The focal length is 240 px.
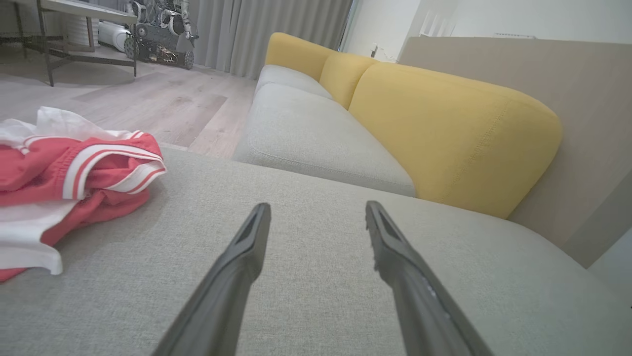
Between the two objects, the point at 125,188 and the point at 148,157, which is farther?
the point at 148,157

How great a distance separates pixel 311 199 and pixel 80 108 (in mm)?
1556

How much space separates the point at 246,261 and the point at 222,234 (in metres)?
0.22

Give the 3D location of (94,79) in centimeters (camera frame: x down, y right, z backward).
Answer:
(-77.0, -157.1, -162.6)

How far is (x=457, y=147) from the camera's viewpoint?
0.70m

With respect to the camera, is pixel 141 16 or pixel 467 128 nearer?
pixel 467 128

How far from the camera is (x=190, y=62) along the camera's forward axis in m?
2.83

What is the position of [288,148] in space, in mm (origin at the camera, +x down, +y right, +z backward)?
(-110, -76, -659)

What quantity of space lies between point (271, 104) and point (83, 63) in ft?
6.71

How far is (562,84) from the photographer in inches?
28.40

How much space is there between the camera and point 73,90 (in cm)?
137.8

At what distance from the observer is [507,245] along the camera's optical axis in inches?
18.77

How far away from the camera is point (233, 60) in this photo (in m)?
3.32

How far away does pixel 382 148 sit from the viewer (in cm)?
95.3

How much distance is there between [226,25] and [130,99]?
87.16 inches

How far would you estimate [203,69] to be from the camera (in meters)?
3.03

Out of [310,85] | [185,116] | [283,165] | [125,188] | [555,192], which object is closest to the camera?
[125,188]

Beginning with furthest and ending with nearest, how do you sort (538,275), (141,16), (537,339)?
(141,16) → (538,275) → (537,339)

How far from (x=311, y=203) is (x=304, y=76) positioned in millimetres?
2265

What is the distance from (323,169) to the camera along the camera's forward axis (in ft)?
2.15

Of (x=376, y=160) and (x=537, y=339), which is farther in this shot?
(x=376, y=160)

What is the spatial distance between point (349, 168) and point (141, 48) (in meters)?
3.00

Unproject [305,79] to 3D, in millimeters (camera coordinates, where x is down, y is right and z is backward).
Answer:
(-976, -92, -2153)
